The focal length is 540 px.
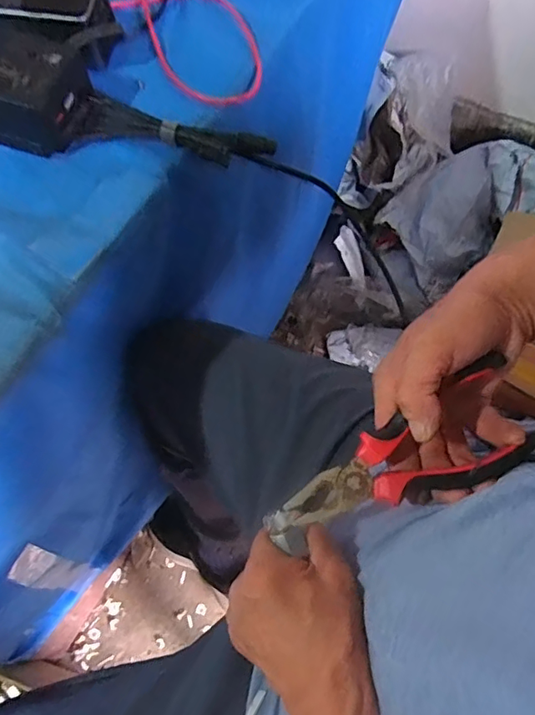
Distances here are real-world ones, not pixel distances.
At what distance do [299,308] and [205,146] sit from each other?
0.57 meters

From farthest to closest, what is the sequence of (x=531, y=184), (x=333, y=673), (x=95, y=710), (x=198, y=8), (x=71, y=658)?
(x=531, y=184), (x=71, y=658), (x=198, y=8), (x=95, y=710), (x=333, y=673)

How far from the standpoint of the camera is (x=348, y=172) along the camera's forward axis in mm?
938

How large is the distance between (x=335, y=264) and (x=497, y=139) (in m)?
0.34

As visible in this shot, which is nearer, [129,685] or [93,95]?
[129,685]

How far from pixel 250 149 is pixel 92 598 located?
76.8 centimetres

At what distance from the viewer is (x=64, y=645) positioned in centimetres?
84.5

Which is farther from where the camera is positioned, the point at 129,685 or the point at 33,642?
the point at 33,642

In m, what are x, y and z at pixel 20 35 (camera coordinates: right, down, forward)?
(-0.195, -0.251, 0.482)

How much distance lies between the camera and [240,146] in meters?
0.47

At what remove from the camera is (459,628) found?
0.770 ft

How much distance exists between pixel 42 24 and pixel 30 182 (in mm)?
133

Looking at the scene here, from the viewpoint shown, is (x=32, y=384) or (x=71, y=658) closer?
(x=32, y=384)

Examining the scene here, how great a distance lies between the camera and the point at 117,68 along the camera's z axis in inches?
21.03

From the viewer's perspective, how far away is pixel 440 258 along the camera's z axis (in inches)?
39.46

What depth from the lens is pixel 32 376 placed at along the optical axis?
0.41 metres

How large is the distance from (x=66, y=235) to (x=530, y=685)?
413 mm

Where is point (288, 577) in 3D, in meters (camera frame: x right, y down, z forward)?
(0.013, 0.131, 0.304)

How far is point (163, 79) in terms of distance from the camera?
51.6 centimetres

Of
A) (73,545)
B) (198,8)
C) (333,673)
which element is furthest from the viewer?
(73,545)

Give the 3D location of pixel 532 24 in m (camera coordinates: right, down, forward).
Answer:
(0.402, -0.493, 0.871)

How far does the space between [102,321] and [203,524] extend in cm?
35.5

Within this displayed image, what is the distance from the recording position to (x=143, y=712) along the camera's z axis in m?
0.36
